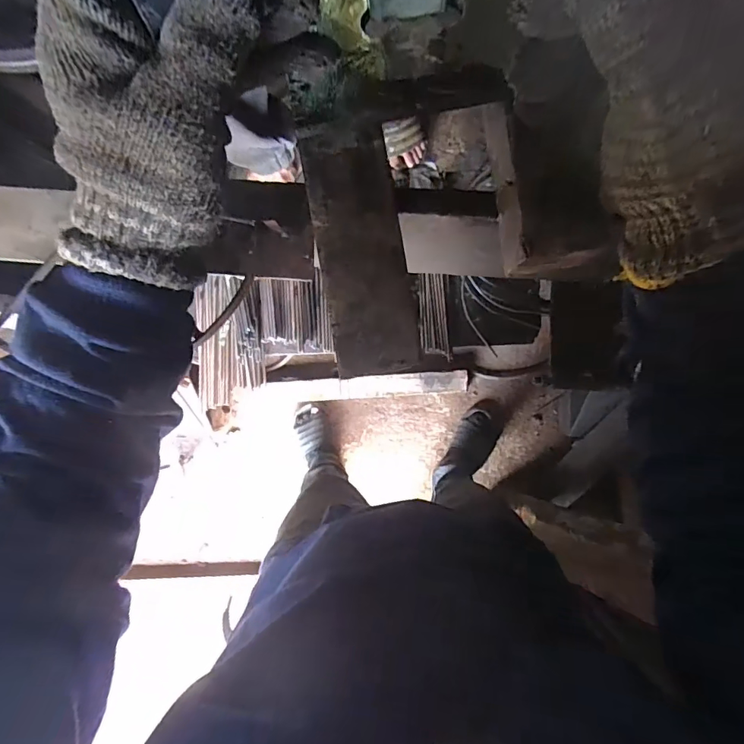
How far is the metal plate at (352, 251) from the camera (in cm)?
26.5
